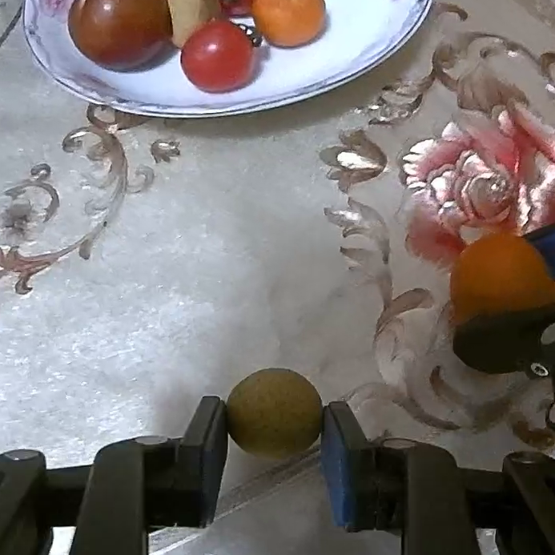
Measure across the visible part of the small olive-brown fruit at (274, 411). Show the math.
Real span ~ 2.3 cm
Endpoints: (270, 368), (279, 458)
Apparent span = sqrt((279 - 270)**2 + (458 - 368)**2) = 90 px
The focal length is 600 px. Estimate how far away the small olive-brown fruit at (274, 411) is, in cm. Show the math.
Depth = focal length * real span / apparent span = 600 * 2.3 / 90 = 15.3 cm
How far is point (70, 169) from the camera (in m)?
0.226
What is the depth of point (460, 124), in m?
0.226
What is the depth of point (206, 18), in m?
0.223
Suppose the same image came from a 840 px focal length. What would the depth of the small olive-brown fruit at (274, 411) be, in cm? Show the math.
Depth = focal length * real span / apparent span = 840 * 2.3 / 90 = 21.5 cm
